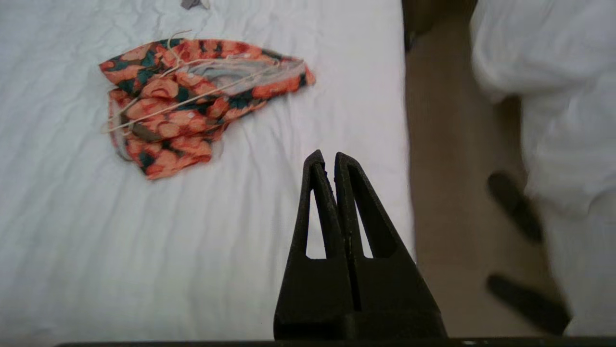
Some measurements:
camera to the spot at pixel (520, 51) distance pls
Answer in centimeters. 99.1 cm
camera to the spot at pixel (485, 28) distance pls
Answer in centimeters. 110.2 cm
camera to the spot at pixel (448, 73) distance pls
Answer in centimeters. 158.7 cm
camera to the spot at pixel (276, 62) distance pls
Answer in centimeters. 69.7 cm
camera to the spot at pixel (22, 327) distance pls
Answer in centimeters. 50.6 cm
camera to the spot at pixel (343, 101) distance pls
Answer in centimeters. 71.2 cm
